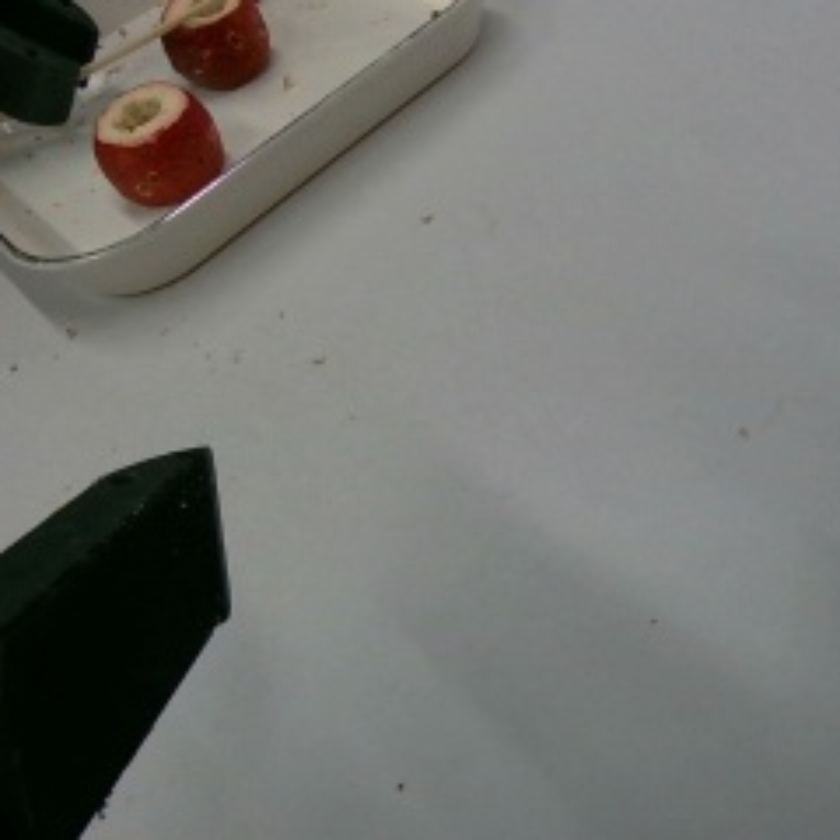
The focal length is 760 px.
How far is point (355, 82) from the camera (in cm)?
18.4
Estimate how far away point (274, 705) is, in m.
0.120
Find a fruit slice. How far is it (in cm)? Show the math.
Location: (155, 138)
Opposite edges: (109, 180), (205, 109)
Span in pixels = √((205 - 109)² + (180 - 109)²) = 119 px
True span ≈ 3.0 cm
Depth = focal length · true span / span in pixels = 760 · 3.0 / 119 = 19.2 cm
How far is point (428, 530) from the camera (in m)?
0.132
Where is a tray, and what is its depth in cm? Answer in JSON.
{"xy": [33, 162], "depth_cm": 22.6}
